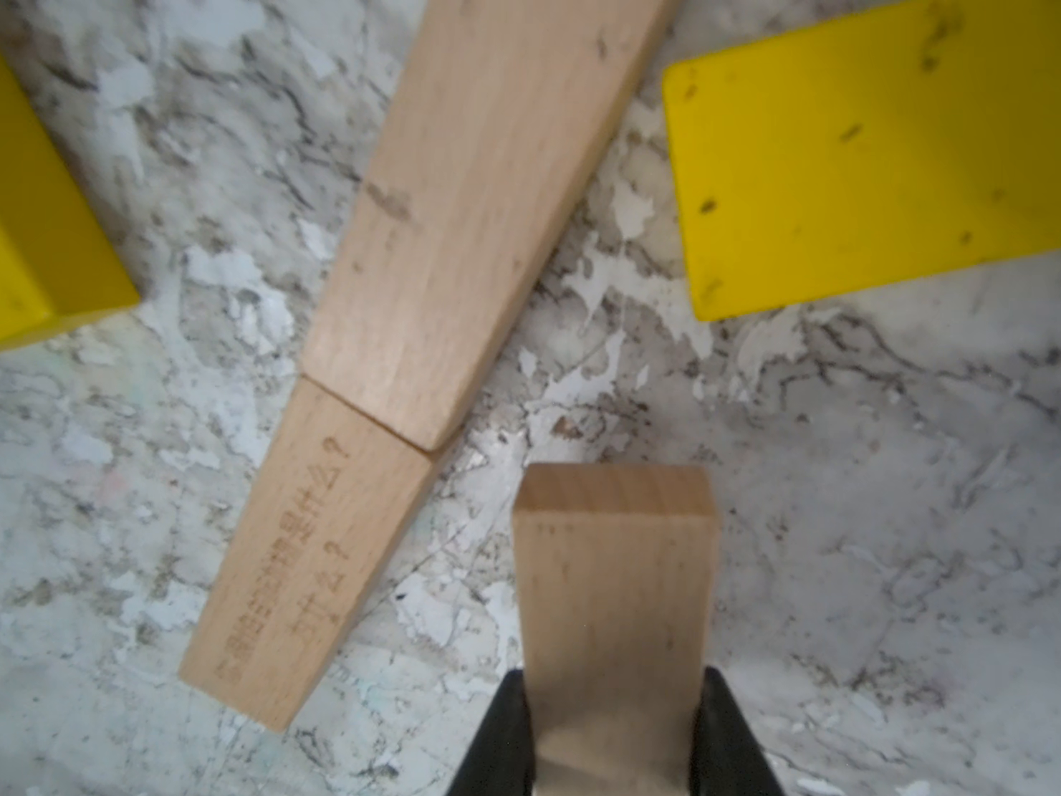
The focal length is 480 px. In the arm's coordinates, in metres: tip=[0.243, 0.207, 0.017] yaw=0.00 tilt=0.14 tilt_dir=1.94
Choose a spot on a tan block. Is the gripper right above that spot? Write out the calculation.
Tan block: at (611, 581)
Where the gripper would land: (602, 701)
Offset right in the picture ≈ 0.002 m
Offset up in the picture ≈ 0.036 m
Picture right, in the arm's axes = (cos(yaw), sin(yaw)) = (cos(0.00), sin(0.00)) = (1.000, 0.000)
Picture up, in the arm's axes = (-sin(yaw), cos(yaw)) = (0.000, 1.000)
Move = offset right × picture right + offset up × picture up = 0.002 × (1.000, 0.000) + 0.036 × (0.000, 1.000) = (0.002, 0.036) m
Target = tip + move = (0.243, 0.207) + (0.002, 0.036) = (0.245, 0.243) m
Distance to move = √(0.002² + 0.036²) = 0.036 m
Lined up (within 0.02 m)? 0.036 ≥ 0.02, so no
